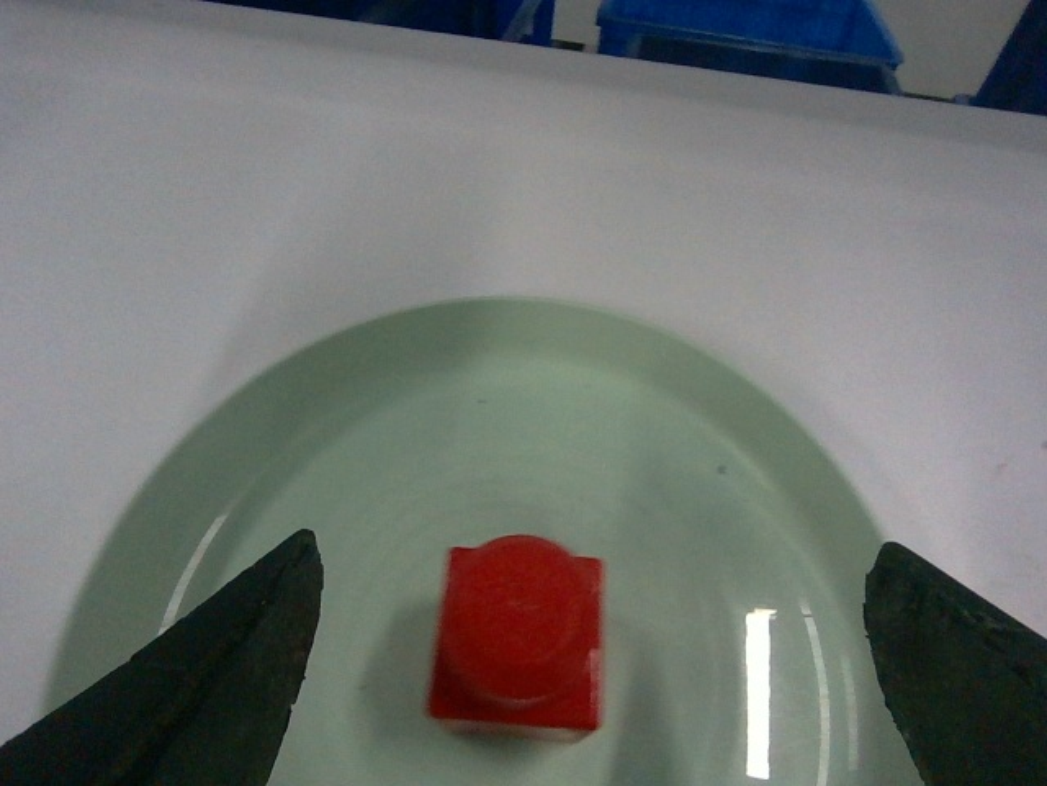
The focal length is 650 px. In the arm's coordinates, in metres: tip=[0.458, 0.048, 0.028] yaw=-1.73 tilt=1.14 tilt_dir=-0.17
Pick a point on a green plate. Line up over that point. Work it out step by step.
Green plate: pixel (328, 457)
Spot straight below the gripper: (590, 561)
Gap right in the picture ≈ -0.062 m
Gap up in the picture ≈ 0.046 m
Picture right, in the arm's axes = (cos(yaw), sin(yaw)) = (cos(-1.73), sin(-1.73)) = (-0.159, -0.987)
Picture up, in the arm's axes = (-sin(yaw), cos(yaw)) = (0.987, -0.159)
Move = gap right · picture right + gap up · picture up = -0.062 · (-0.159, -0.987) + 0.046 · (0.987, -0.159) = (0.055, 0.054) m
Goal = tip + move = (0.458, 0.048) + (0.055, 0.054) = (0.513, 0.102) m
Distance to move = √(0.055² + 0.054²) = 0.077 m
Already lined up (within 0.02 m)? 0.077 ≥ 0.02, so no
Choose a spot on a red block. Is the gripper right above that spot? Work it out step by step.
Red block: pixel (516, 636)
Spot straight below the gripper: (590, 561)
Gap right in the picture ≈ -0.011 m
Gap up in the picture ≈ -0.012 m
Picture right, in the arm's axes = (cos(yaw), sin(yaw)) = (cos(-1.73), sin(-1.73)) = (-0.159, -0.987)
Picture up, in the arm's axes = (-sin(yaw), cos(yaw)) = (0.987, -0.159)
Move = gap right · picture right + gap up · picture up = -0.011 · (-0.159, -0.987) + (-0.012) · (0.987, -0.159) = (-0.010, 0.013) m
Goal = tip + move = (0.458, 0.048) + (-0.010, 0.013) = (0.448, 0.061) m
Distance to move = √((-0.010)² + 0.013²) = 0.016 m
Lined up (within 0.02 m)? 0.016 < 0.02, so yes
